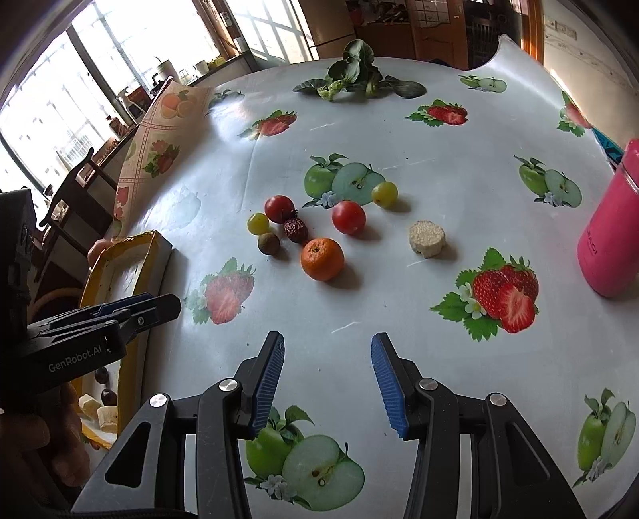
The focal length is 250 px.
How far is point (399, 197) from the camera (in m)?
0.228
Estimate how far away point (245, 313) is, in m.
0.214
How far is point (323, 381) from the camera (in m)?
0.165
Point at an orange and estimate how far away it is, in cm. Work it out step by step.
Position in the image: (322, 256)
Edges: (312, 239), (331, 278)
Apparent span = √((331 − 312)² + (278 − 239)²) = 43 px
Actual span ≈ 3.5 cm
Depth = focal length × actual span / apparent span = 250 × 3.5 / 43 = 20.3 cm
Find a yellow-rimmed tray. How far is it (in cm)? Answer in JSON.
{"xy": [131, 267], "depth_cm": 30.8}
